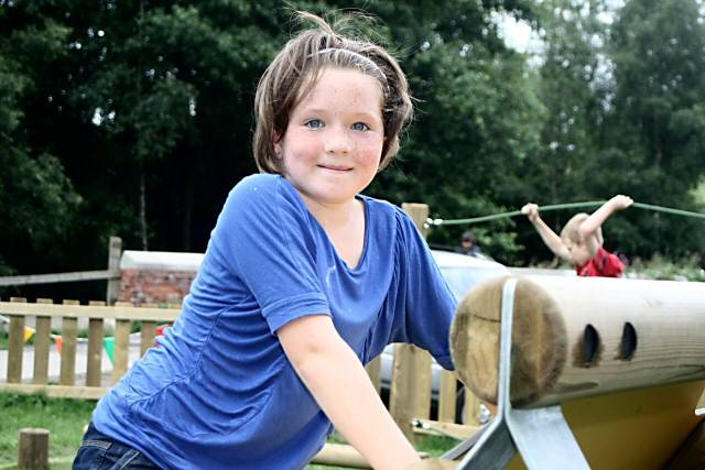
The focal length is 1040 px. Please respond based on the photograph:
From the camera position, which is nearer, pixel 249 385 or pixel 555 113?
pixel 249 385

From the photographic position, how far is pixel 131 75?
1945cm

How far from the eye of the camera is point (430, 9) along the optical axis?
22.9 meters

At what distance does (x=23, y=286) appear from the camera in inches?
711

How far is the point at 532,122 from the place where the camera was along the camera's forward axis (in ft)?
86.9

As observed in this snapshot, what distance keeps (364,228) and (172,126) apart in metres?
18.1

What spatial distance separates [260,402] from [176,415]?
139mm

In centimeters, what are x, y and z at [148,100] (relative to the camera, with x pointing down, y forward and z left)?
(-247, 1908, 376)

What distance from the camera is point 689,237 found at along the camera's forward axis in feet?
109

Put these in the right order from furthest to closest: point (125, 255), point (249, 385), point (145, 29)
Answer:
point (145, 29)
point (125, 255)
point (249, 385)

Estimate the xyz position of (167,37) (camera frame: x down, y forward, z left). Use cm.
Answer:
(-359, 1889, 336)

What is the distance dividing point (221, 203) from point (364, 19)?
70.7ft

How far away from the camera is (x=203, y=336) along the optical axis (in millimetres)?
1489

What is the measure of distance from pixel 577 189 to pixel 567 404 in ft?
107

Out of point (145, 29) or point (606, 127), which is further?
point (606, 127)

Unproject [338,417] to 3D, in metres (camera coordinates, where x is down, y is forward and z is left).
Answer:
(0.21, 1.20, 0.02)

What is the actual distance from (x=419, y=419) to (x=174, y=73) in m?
14.7

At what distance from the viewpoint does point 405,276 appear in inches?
64.7

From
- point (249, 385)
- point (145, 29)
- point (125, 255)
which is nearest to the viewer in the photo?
point (249, 385)

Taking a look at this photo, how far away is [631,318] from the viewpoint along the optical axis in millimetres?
1027

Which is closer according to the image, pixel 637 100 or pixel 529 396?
pixel 529 396

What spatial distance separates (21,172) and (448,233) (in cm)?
1097

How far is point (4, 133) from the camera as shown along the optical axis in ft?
56.0
